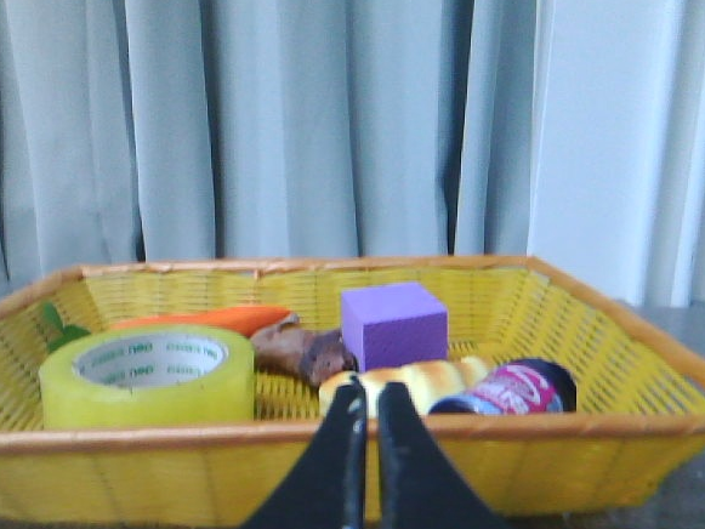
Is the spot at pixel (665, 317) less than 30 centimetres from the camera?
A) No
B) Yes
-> A)
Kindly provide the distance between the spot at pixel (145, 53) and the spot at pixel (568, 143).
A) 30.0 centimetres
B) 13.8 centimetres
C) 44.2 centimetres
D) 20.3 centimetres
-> C)
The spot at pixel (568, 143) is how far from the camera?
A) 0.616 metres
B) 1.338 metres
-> A)
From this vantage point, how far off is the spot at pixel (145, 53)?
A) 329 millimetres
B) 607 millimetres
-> B)
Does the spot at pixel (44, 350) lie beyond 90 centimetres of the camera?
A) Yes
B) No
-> B)
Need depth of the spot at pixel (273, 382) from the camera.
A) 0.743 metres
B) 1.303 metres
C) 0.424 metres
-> C)
